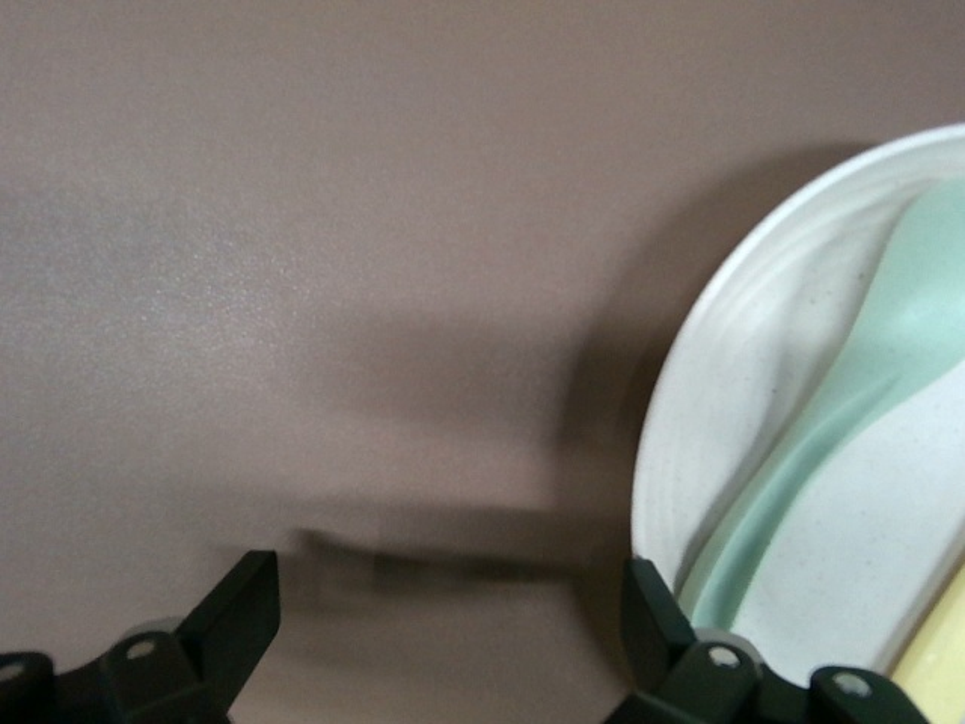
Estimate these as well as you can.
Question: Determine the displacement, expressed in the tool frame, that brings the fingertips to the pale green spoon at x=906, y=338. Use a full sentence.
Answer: In the end effector's frame, the offset from the fingertips to the pale green spoon at x=906, y=338 is 13.0 cm right, 7.0 cm up and 0.8 cm forward.

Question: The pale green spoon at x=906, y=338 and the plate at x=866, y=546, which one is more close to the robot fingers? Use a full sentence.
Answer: Comparing distances from the fingertips to the pale green spoon at x=906, y=338 and to the plate at x=866, y=546, the shorter one belongs to the plate.

